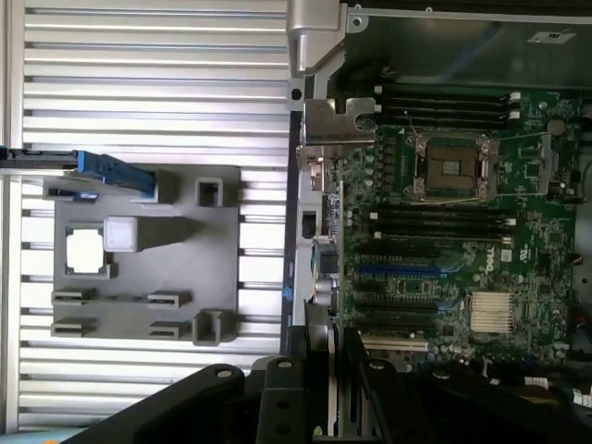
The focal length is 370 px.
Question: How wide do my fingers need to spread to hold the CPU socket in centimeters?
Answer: About 8 cm, judging by the image.

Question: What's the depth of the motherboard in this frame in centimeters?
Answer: Somewhere near 40 cm.

